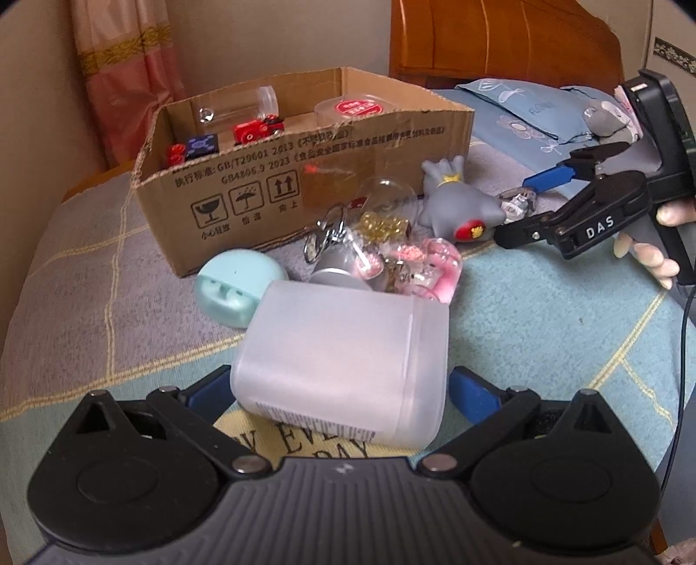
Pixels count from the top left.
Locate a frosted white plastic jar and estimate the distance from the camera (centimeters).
column 344, row 361, 12.0 cm
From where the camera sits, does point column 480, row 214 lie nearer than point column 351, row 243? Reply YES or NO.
NO
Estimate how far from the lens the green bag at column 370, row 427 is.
no green bag visible
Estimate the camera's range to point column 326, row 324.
~13.1 cm
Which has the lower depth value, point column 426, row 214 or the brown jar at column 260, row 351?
not in view
